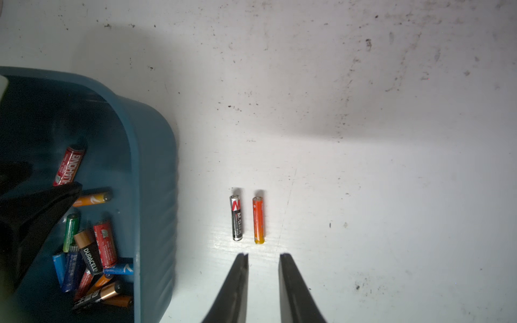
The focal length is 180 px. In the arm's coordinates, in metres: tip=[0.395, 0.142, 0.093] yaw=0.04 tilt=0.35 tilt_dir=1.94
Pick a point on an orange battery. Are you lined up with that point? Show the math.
Orange battery: pixel (257, 200)
Where the gripper would land: (269, 203)
Gap right in the image ≈ -0.011 m
Gap up in the image ≈ 0.005 m
Image right, in the arm's axes = (cos(yaw), sin(yaw)) = (cos(0.04), sin(0.04)) = (0.999, 0.040)
Image up, in the arm's axes = (-sin(yaw), cos(yaw)) = (-0.040, 0.999)
Move = gap right × image right + gap up × image up = -0.011 × (0.999, 0.040) + 0.005 × (-0.040, 0.999) = (-0.011, 0.005) m
Target = tip + move = (0.395, 0.142) + (-0.011, 0.005) = (0.384, 0.147) m
Distance to move = √((-0.011)² + 0.005²) = 0.012 m
Lined up (within 0.02 m)? 0.012 < 0.02, so yes
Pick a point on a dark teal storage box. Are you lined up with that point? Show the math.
Dark teal storage box: pixel (58, 109)
Where the gripper would land: (269, 203)
Gap right in the image ≈ -0.221 m
Gap up in the image ≈ 0.087 m
Image right, in the arm's axes = (cos(yaw), sin(yaw)) = (cos(0.04), sin(0.04)) = (0.999, 0.040)
Image up, in the arm's axes = (-sin(yaw), cos(yaw)) = (-0.040, 0.999)
Move = gap right × image right + gap up × image up = -0.221 × (0.999, 0.040) + 0.087 × (-0.040, 0.999) = (-0.224, 0.078) m
Target = tip + move = (0.395, 0.142) + (-0.224, 0.078) = (0.171, 0.220) m
Distance to move = √((-0.224)² + 0.078²) = 0.237 m
Lined up (within 0.02 m)? 0.237 ≥ 0.02, so no
